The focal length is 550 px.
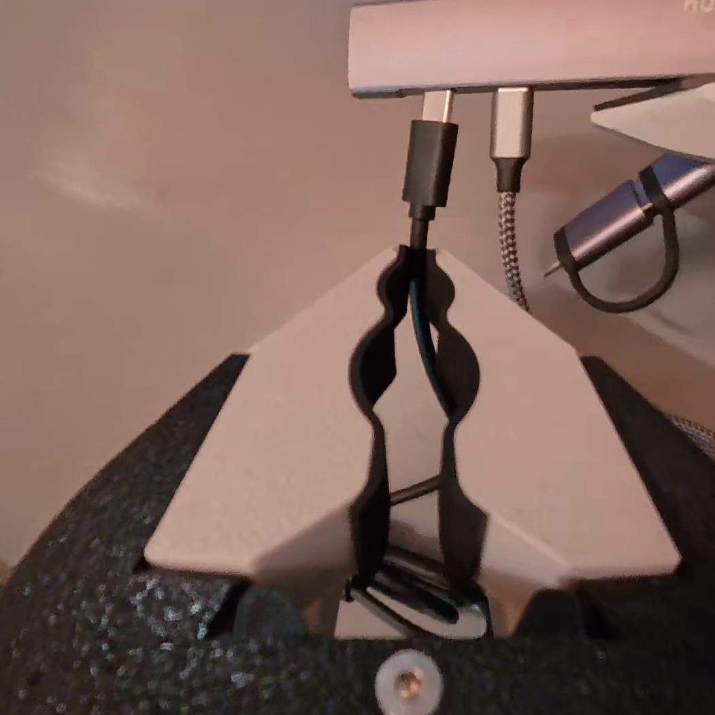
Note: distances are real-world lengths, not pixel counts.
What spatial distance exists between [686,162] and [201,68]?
233mm

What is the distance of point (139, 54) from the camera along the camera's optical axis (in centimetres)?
28.0

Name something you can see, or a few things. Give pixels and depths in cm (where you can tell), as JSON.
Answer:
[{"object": "black tether", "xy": [674, 254], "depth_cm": 13.7}, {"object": "braided cable", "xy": [513, 258]}, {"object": "hub", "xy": [594, 36], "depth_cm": 10.6}, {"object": "thin black cable", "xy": [420, 223]}]

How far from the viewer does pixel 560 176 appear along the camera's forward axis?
7.87 inches

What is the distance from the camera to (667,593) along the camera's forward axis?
0.199 feet

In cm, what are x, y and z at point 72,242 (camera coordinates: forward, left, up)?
(29.6, 14.3, 6.0)

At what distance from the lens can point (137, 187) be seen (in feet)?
0.919

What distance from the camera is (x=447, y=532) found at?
0.080 m

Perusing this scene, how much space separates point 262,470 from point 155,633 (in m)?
0.022

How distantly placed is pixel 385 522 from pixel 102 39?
0.312m

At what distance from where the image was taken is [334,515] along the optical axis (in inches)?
2.83

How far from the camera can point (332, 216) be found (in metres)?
0.238

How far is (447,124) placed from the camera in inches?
4.97

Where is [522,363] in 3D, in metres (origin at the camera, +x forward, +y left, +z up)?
(0.093, -0.029, -0.001)
